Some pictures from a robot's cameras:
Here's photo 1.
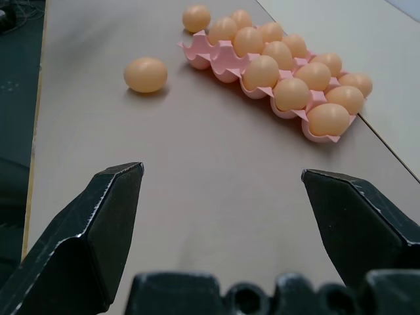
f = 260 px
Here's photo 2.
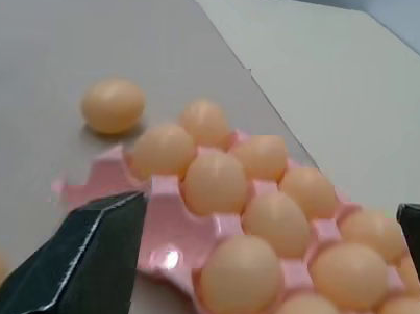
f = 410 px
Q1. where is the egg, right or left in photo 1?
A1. Left

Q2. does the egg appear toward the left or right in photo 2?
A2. Left

